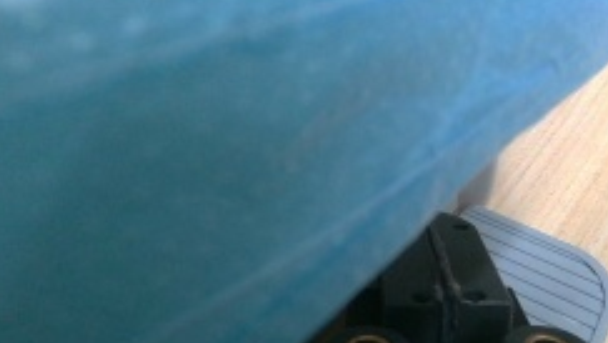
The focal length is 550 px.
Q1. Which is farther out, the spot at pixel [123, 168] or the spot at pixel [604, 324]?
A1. spot at pixel [604, 324]

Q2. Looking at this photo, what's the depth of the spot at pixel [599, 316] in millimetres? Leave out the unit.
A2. 103

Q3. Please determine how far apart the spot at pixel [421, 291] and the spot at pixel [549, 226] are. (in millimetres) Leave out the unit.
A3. 65

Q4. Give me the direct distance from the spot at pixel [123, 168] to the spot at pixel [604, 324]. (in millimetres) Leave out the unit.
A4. 101

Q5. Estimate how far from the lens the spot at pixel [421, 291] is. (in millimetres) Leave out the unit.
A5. 74

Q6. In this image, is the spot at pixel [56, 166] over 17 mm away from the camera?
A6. yes

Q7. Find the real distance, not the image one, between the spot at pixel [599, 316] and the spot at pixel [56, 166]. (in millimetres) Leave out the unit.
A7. 104

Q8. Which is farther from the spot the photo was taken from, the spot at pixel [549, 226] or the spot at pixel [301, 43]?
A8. spot at pixel [549, 226]

